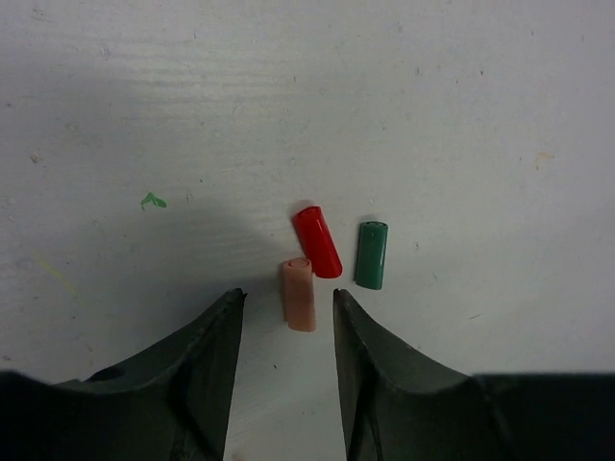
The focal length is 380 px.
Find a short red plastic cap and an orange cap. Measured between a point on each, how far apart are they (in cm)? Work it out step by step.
Short red plastic cap: pixel (310, 226), depth ~ 15.3 cm
Orange cap: pixel (298, 297), depth ~ 16.0 cm
Offset in the image plane ~ 3.1 cm
Depth offset = 16.0 - 15.3 = 0.7 cm
Straight-line distance = sqrt(offset in the image plane**2 + depth offset**2) = sqrt(3.1**2 + 0.7**2) = 3.2 cm
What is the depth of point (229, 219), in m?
0.14
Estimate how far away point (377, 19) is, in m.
0.15
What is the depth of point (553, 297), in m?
0.29
